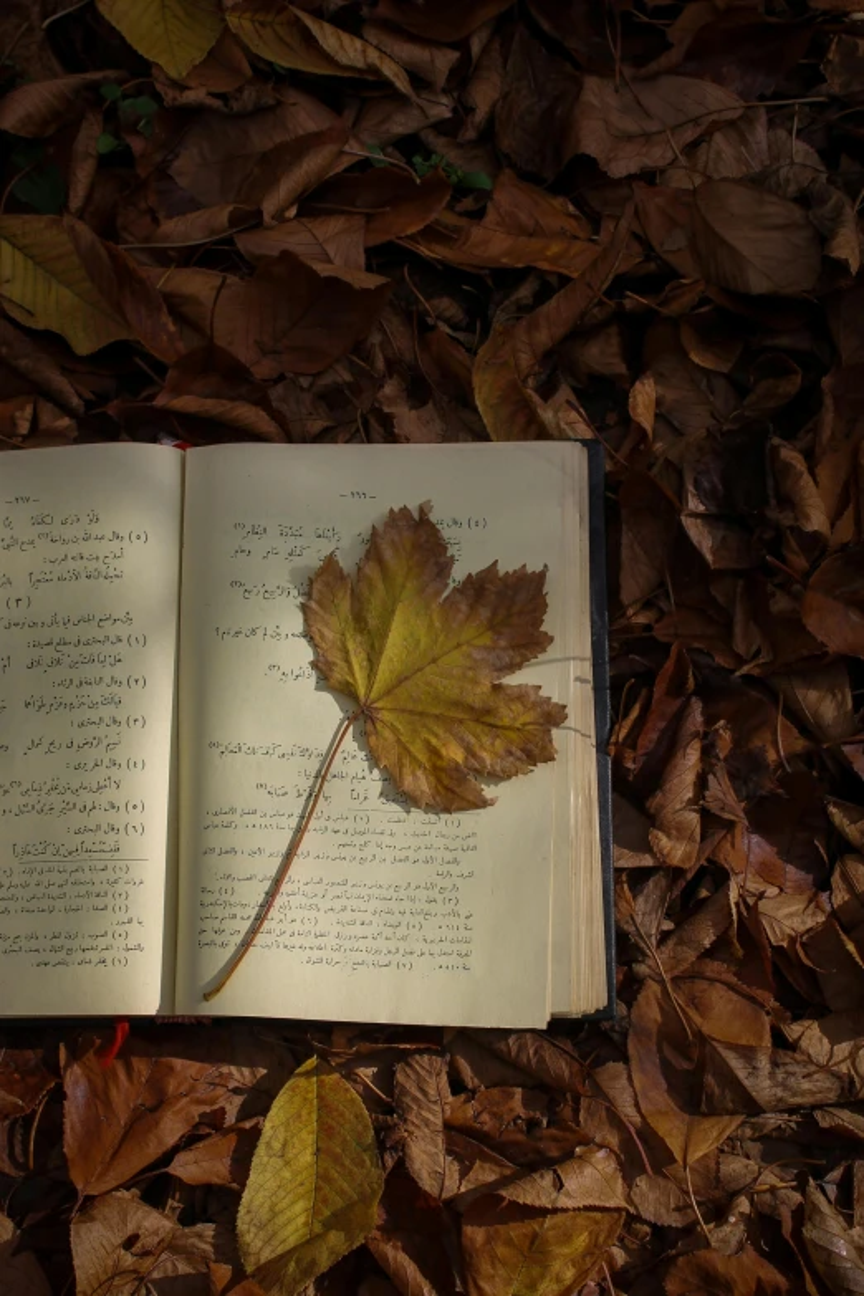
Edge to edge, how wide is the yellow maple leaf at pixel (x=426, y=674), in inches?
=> 4.3 in
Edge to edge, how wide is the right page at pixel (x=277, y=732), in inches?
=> 6.5 in
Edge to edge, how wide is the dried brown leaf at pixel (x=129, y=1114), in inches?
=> 2.0 in
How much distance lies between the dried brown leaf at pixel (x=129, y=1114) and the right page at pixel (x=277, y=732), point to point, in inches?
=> 6.6 in
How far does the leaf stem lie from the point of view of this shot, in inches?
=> 23.3 in
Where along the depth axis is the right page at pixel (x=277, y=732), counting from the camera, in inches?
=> 23.5 in
